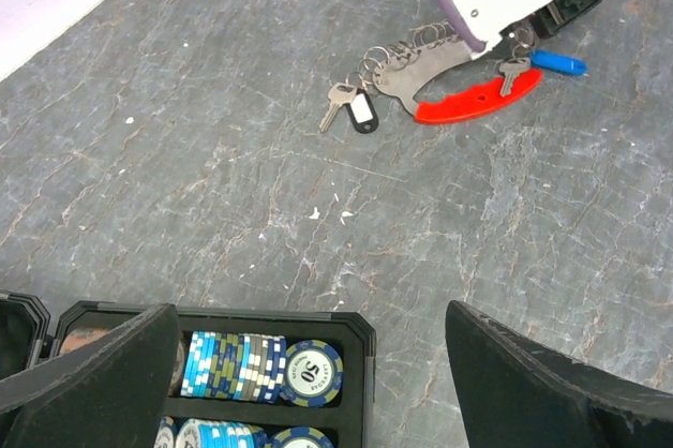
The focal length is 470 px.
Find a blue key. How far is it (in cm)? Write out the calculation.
Pixel: (556, 63)
Edge pixels: (529, 56), (588, 70)
Apparent span = sqrt((588 - 529)^2 + (70 - 56)^2) = 61 px
Actual span ≈ 5.0 cm
Distance = focal length * actual span / apparent span = 470 * 5.0 / 61 = 38.5 cm
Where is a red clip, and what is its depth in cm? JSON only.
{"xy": [470, 101], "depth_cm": 39.4}
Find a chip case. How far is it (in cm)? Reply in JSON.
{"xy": [367, 349], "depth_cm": 27.3}
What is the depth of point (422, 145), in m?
0.39
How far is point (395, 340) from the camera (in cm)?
32.9
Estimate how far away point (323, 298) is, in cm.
34.6
